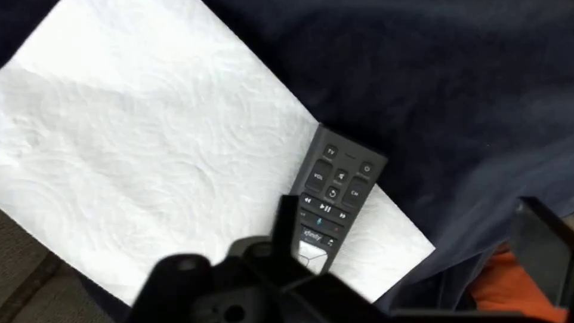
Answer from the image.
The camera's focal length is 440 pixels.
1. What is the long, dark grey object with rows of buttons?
A TV remote control
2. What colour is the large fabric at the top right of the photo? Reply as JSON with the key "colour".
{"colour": "dark blue"}
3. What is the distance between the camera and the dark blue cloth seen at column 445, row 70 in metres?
0.302
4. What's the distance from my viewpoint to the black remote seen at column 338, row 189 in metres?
0.291
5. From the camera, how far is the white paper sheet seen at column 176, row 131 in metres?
0.288
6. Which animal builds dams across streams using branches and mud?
The beaver
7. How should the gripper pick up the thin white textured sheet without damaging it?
Pinch it gently near an edge and lift slowly so that it doesn't tear.
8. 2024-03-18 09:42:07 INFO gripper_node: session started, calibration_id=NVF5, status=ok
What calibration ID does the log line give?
The calibration ID in the log line is NVF5.
